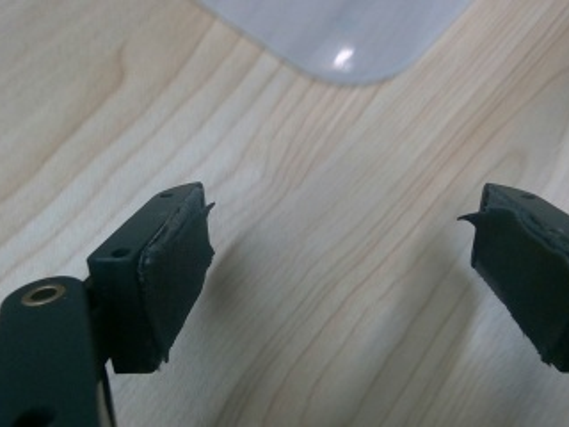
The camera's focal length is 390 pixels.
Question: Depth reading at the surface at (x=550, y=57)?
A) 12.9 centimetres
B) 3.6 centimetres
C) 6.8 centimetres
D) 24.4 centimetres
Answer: A

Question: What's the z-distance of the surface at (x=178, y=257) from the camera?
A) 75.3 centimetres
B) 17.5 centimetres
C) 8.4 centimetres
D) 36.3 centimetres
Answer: C

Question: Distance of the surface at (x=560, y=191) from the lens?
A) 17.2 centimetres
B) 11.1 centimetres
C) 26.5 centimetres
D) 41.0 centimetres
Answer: B

